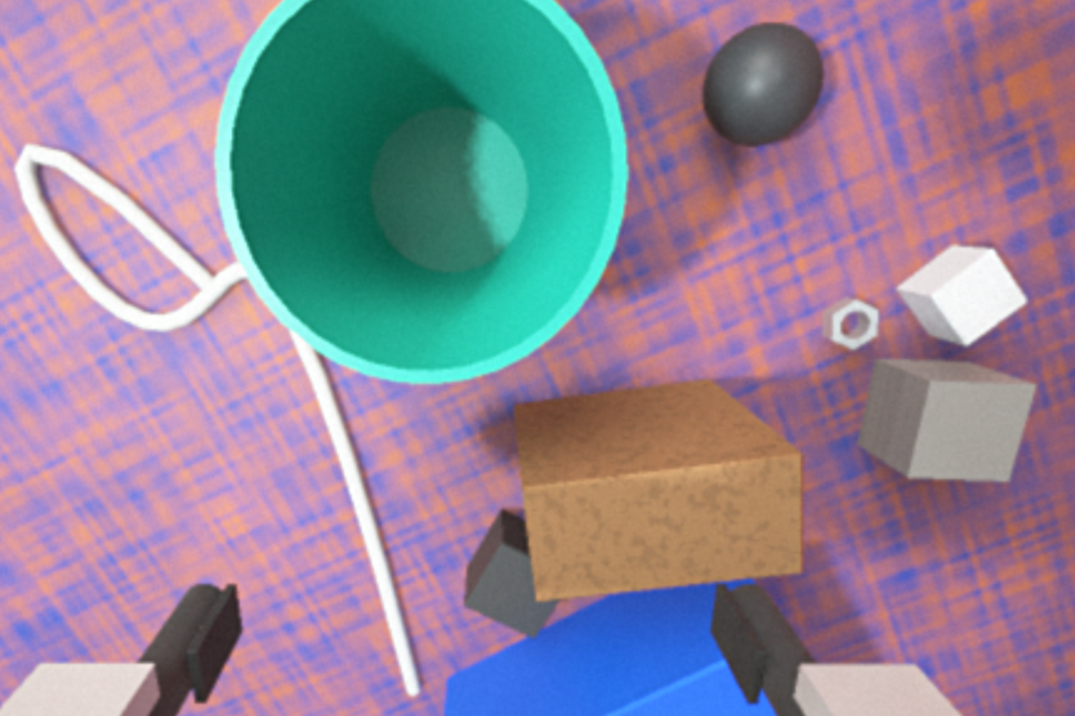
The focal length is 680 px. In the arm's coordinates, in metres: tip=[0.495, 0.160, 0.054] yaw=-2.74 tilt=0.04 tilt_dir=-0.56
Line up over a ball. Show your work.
Ball: at (761, 83)
Going straight down, the gripper lands at: (483, 432)
Offset right in the image ~ 0.084 m
Offset up in the image ~ 0.124 m
Image right, in the arm's axes = (cos(yaw), sin(yaw)) = (cos(-2.74), sin(-2.74)) = (-0.920, -0.391)
Image up, in the arm's axes = (-sin(yaw), cos(yaw)) = (0.391, -0.920)
Move = offset right * image right + offset up * image up = 0.084 * (-0.920, -0.391) + 0.124 * (0.391, -0.920) = (-0.029, -0.147) m
New position = tip + move = (0.495, 0.160) + (-0.029, -0.147) = (0.466, 0.013) m
Distance to move = sqrt((-0.029)**2 + (-0.147)**2) = 0.150 m
Lined up before moving (within 0.02 m)? 0.150 >= 0.02, so no
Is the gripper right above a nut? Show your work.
Nut: at (859, 333)
Going straight down, the gripper lands at: (483, 432)
Offset right in the image ~ 0.142 m
Offset up in the image ~ 0.042 m
Image right, in the arm's axes = (cos(yaw), sin(yaw)) = (cos(-2.74), sin(-2.74)) = (-0.920, -0.391)
Image up, in the arm's axes = (-sin(yaw), cos(yaw)) = (0.391, -0.920)
Move = offset right * image right + offset up * image up = 0.142 * (-0.920, -0.391) + 0.042 * (0.391, -0.920) = (-0.114, -0.094) m
New position = tip + move = (0.495, 0.160) + (-0.114, -0.094) = (0.381, 0.066) m
Distance to move = sqrt((-0.114)**2 + (-0.094)**2) = 0.148 m
Lined up (within 0.02 m)? 0.148 >= 0.02, so no
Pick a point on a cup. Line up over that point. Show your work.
Cup: at (422, 168)
Going straight down, the gripper lands at: (483, 432)
Offset right in the image ~ -0.022 m
Offset up in the image ~ 0.102 m
Image right, in the arm's axes = (cos(yaw), sin(yaw)) = (cos(-2.74), sin(-2.74)) = (-0.920, -0.391)
Image up, in the arm's axes = (-sin(yaw), cos(yaw)) = (0.391, -0.920)
Move = offset right * image right + offset up * image up = -0.022 * (-0.920, -0.391) + 0.102 * (0.391, -0.920) = (0.060, -0.085) m
New position = tip + move = (0.495, 0.160) + (0.060, -0.085) = (0.555, 0.075) m
Distance to move = sqrt(0.060**2 + (-0.085)**2) = 0.104 m
Lined up before moving (within 0.02 m)? 0.104 >= 0.02, so no
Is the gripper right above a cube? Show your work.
Cube: at (507, 577)
Going straight down, the gripper lands at: (483, 432)
Offset right in the image ~ 0.009 m
Offset up in the image ~ -0.047 m
Image right, in the arm's axes = (cos(yaw), sin(yaw)) = (cos(-2.74), sin(-2.74)) = (-0.920, -0.391)
Image up, in the arm's axes = (-sin(yaw), cos(yaw)) = (0.391, -0.920)
Move = offset right * image right + offset up * image up = 0.009 * (-0.920, -0.391) + (-0.047) * (0.391, -0.920) = (-0.027, 0.040) m
New position = tip + move = (0.495, 0.160) + (-0.027, 0.040) = (0.468, 0.200) m
Distance to move = sqrt((-0.027)**2 + 0.040**2) = 0.048 m
Lined up (within 0.02 m)? 0.048 >= 0.02, so no
